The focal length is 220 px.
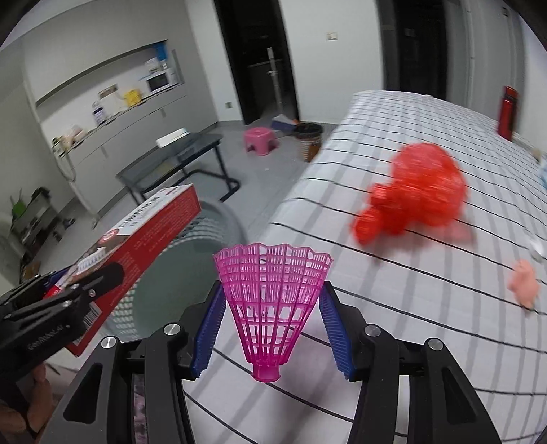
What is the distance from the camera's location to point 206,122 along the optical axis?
2734mm

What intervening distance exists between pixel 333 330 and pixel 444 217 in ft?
0.584

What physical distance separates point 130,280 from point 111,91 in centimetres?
274.9

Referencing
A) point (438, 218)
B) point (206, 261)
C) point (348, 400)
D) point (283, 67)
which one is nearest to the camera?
point (348, 400)

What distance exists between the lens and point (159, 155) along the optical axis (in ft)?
4.655

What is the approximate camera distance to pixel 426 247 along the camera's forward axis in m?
0.185

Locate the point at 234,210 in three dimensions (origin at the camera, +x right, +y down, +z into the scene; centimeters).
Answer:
(-26.4, -7.8, 147.9)

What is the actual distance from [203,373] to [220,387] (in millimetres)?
18

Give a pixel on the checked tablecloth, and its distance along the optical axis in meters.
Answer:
(415, 315), 0.142 meters

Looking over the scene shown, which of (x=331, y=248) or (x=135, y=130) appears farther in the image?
(x=135, y=130)

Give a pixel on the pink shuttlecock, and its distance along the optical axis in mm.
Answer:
(270, 300), 96 mm

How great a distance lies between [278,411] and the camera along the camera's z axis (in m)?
0.111

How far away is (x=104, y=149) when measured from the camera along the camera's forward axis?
5.463ft

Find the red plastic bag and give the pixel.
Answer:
(415,192)

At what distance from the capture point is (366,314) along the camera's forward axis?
154 millimetres

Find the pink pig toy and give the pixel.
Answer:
(523, 285)

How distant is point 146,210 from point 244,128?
2725 mm

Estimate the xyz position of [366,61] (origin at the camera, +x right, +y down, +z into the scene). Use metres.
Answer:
(0.836, -1.487, 1.497)

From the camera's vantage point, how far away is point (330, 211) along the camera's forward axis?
24.3 cm

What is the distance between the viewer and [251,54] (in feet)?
7.567
